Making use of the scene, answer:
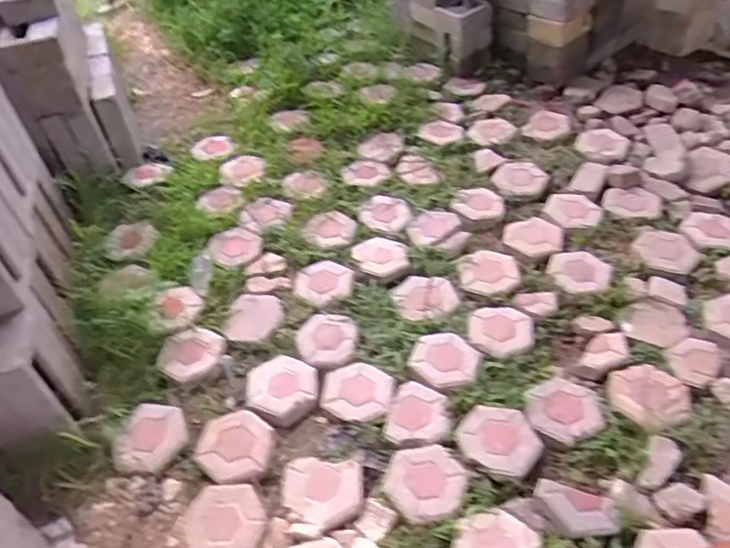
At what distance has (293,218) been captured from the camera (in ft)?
7.15

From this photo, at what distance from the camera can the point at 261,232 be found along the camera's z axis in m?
2.21

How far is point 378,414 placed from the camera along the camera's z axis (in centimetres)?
165.0

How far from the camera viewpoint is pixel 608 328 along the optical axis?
1846mm

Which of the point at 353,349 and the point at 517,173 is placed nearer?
the point at 353,349

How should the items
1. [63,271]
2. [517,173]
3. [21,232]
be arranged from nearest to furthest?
1. [21,232]
2. [63,271]
3. [517,173]

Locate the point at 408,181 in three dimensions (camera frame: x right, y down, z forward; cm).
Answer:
(17.5, -37.4, 235.4)

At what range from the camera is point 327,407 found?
1680 millimetres

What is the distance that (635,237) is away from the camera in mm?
2169

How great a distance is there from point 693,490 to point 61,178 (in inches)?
88.14

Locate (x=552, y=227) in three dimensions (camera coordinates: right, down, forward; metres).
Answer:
(0.700, -0.173, 2.171)

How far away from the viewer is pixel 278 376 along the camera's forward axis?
5.644 ft

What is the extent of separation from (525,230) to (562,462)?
920mm

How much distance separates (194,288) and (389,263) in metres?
0.68

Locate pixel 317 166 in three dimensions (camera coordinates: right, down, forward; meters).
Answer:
(-0.201, -0.453, 2.456)

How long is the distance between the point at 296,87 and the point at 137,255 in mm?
1126

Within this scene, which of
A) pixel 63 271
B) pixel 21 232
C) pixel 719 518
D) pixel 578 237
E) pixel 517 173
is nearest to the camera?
pixel 719 518

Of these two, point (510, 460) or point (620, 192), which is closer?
point (510, 460)

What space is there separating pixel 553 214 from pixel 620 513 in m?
1.17

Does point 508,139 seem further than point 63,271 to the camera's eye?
Yes

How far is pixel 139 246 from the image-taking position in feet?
6.94

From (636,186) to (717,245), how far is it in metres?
0.40

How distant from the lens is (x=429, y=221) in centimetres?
221.5
